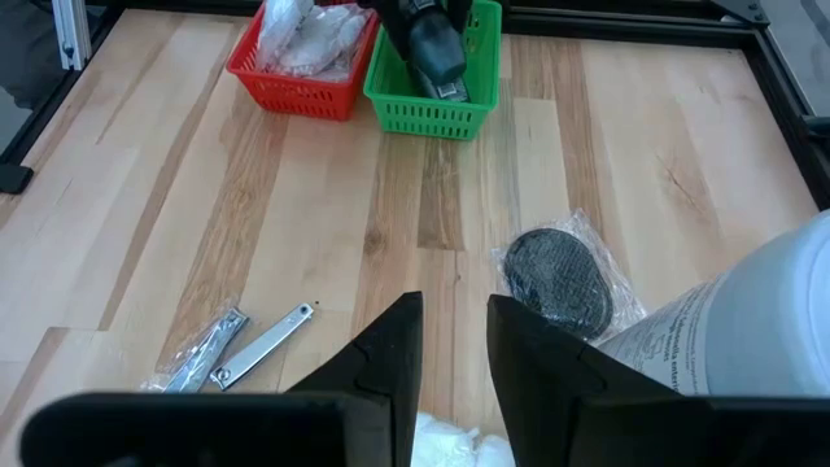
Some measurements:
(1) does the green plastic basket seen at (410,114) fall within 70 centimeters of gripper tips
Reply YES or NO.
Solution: YES
